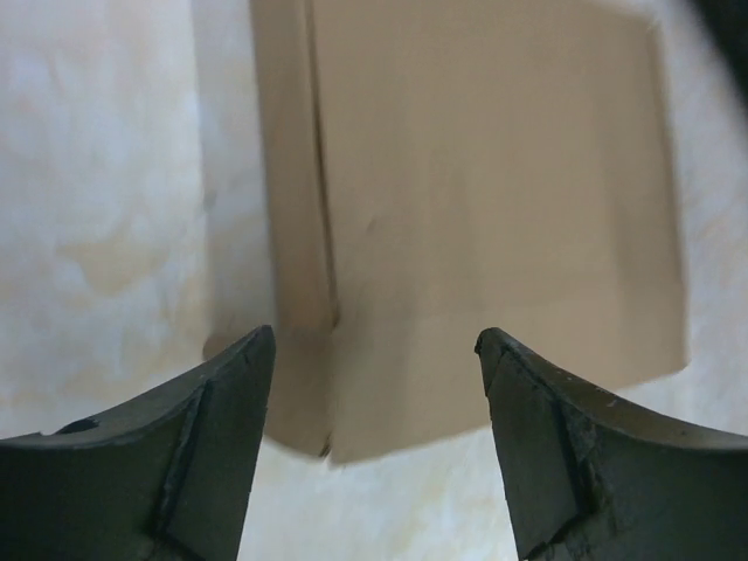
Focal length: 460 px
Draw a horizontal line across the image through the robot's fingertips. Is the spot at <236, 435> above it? No
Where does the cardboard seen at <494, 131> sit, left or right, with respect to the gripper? Right
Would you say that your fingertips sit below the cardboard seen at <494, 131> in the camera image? Yes
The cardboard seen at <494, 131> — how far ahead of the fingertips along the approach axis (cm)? Approximately 12.0 centimetres
